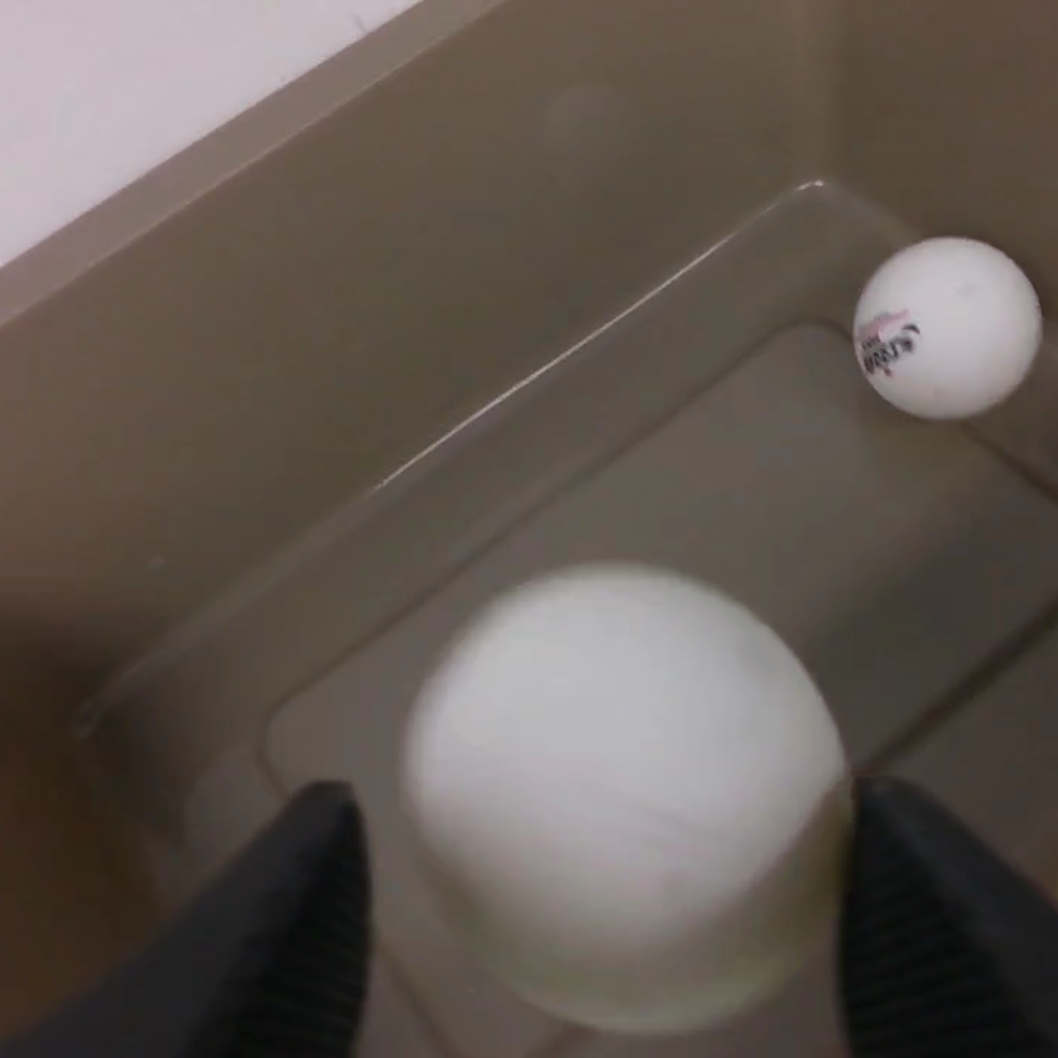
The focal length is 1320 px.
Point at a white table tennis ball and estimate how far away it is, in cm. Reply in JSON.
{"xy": [623, 747], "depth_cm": 11.0}
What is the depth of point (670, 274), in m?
0.38
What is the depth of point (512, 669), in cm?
11.8
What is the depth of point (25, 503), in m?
0.30
